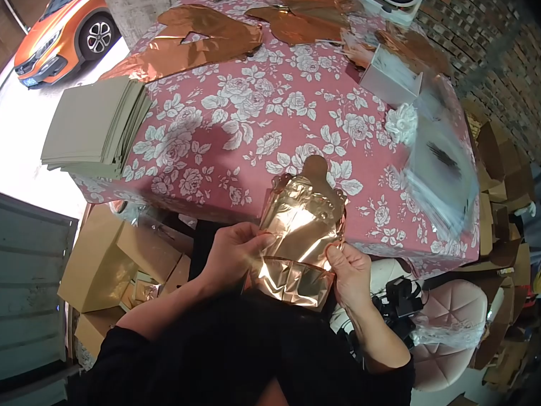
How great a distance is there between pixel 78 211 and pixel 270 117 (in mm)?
1563

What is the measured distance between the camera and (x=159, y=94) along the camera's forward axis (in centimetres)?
35.8

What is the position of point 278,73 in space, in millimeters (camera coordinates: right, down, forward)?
(22, -261, 391)

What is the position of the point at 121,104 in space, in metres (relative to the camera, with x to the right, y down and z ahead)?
(-0.250, -0.168, 0.280)

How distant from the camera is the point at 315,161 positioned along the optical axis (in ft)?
1.158

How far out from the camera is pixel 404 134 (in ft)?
1.216

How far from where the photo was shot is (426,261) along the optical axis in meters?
0.505

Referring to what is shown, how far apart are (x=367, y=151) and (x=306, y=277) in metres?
0.245

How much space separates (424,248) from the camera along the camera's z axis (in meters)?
0.338

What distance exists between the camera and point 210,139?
346 millimetres

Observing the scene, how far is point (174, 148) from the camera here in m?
0.336

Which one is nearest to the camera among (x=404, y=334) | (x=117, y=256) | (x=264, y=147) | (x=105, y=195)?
(x=264, y=147)

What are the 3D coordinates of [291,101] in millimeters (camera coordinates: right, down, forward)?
(42, -188, 378)

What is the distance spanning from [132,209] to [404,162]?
77.4 centimetres

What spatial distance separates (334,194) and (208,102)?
0.275 m

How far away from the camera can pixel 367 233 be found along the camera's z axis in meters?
0.332

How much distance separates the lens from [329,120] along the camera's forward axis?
375 mm

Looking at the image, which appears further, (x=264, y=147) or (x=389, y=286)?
(x=389, y=286)

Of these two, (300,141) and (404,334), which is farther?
(404,334)

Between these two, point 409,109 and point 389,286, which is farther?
point 389,286

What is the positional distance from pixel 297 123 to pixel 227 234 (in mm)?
224

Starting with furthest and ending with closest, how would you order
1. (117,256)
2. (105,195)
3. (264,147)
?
(117,256), (105,195), (264,147)

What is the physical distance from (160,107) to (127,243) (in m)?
0.635
